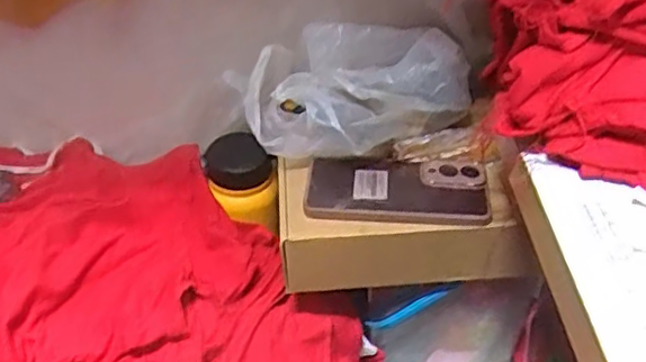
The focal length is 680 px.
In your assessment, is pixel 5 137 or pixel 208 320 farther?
pixel 5 137

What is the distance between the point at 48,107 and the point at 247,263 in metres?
0.318

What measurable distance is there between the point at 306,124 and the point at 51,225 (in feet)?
0.918

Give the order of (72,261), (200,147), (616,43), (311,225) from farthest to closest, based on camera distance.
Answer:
(200,147) > (72,261) > (311,225) > (616,43)

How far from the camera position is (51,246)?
2.177 feet

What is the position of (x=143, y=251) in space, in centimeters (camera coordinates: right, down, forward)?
(-18.7, 7.3, 71.2)

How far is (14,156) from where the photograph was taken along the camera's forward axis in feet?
2.579

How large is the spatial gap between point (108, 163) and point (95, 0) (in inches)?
7.09

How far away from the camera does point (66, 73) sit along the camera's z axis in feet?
2.538

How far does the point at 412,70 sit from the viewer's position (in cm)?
60.9

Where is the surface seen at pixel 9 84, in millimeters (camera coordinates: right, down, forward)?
(-357, -110, 781)

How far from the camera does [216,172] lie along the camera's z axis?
2.311 feet

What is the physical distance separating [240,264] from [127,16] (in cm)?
28.6

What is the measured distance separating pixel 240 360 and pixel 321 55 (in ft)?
0.973

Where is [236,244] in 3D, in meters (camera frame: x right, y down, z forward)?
(-0.089, 0.066, 0.708)

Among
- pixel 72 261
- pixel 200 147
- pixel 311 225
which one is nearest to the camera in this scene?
pixel 311 225

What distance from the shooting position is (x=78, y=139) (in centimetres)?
79.2

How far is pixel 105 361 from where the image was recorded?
0.627m

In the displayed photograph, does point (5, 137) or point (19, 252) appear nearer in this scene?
point (19, 252)

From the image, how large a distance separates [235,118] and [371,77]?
0.559 feet

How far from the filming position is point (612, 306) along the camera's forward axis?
1.281ft

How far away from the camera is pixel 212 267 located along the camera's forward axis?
68.9cm

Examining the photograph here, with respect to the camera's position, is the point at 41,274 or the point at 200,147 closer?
the point at 41,274
